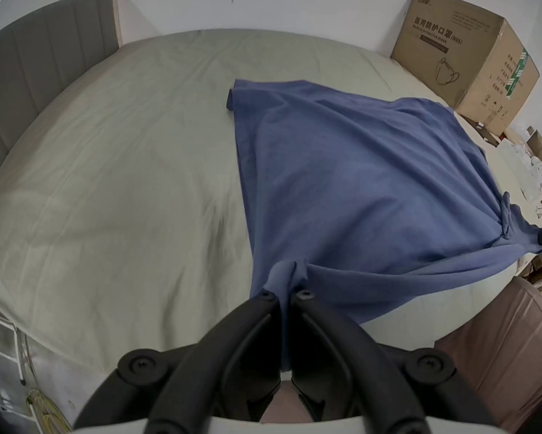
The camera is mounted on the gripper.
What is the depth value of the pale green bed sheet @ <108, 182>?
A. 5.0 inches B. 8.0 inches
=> B. 8.0 inches
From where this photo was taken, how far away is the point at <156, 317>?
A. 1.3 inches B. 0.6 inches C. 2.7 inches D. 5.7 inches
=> D. 5.7 inches
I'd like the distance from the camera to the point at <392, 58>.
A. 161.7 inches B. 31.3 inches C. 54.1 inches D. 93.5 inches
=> B. 31.3 inches
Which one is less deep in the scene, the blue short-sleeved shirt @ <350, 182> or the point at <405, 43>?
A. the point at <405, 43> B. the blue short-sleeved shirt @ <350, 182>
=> B. the blue short-sleeved shirt @ <350, 182>
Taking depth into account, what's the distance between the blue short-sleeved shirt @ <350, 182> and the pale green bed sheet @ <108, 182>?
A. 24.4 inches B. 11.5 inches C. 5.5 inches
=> B. 11.5 inches
